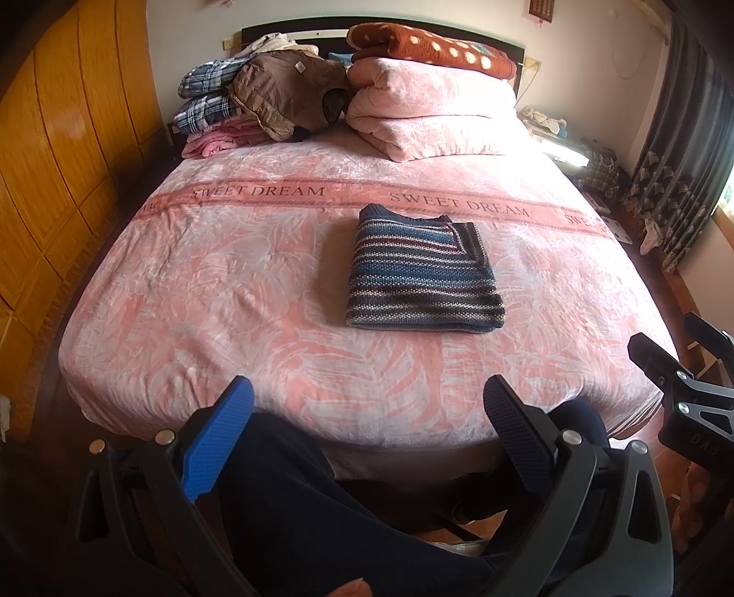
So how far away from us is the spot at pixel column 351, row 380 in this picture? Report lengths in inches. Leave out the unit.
16.1

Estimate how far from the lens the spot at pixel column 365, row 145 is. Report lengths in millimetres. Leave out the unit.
905

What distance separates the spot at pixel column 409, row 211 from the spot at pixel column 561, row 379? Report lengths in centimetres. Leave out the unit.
51.1

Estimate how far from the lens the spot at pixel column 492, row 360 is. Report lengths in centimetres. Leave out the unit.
44.2

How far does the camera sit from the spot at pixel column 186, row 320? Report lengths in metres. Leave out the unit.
0.449

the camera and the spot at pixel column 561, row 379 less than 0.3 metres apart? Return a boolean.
false

